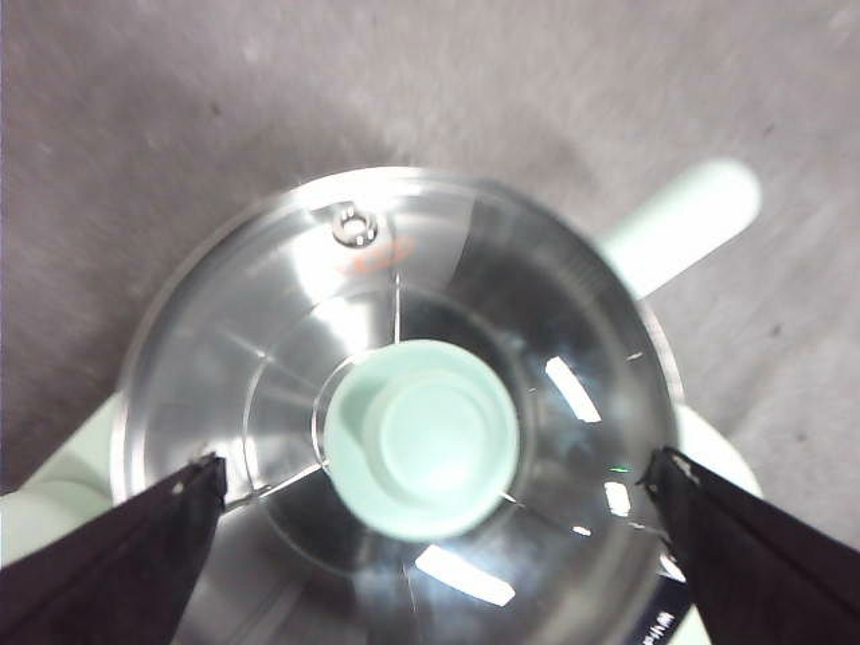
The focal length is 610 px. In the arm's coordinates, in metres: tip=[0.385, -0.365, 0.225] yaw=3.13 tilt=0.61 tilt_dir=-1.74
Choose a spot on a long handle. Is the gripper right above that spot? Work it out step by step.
Long handle: pixel (712, 202)
Where the gripper would land: (441, 469)
Error right in the image ≈ 0.109 m
Error up in the image ≈ 0.096 m
Image right, in the arm's axes = (cos(yaw), sin(yaw)) = (cos(3.13), sin(3.13)) = (-1.000, 0.012)
Image up, in the arm's axes = (-sin(yaw), cos(yaw)) = (-0.012, -1.000)
Move = error right × image right + error up × image up = 0.109 × (-1.000, 0.012) + 0.096 × (-0.012, -1.000) = (-0.110, -0.095) m
New position = tip + move = (0.385, -0.365) + (-0.110, -0.095) = (0.275, -0.460) m
Distance to move = √((-0.110)² + (-0.095)²) = 0.145 m
Lined up (within 0.02 m)? 0.145 ≥ 0.02, so no
